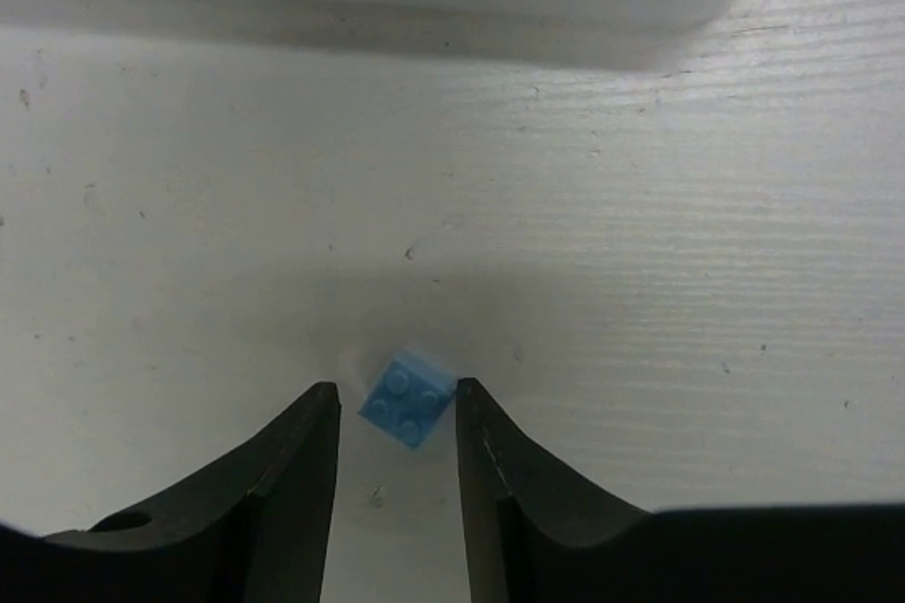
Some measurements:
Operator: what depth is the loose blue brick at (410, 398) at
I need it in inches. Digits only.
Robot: 5.8
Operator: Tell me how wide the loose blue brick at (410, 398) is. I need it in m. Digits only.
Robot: 0.016
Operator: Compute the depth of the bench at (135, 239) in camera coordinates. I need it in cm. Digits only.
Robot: 16.2
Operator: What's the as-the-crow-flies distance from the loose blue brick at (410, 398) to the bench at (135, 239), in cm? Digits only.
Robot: 7.9
